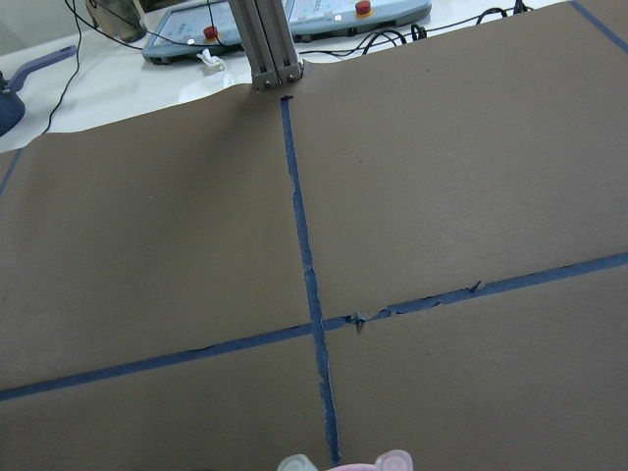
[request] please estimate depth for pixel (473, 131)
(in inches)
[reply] 19.0 in
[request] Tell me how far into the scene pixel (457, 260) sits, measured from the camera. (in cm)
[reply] 38.5 cm
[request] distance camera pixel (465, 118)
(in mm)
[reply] 499 mm
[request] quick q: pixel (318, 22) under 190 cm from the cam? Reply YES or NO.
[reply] YES
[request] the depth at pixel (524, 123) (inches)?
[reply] 18.7 in
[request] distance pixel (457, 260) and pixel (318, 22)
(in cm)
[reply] 67.4 cm
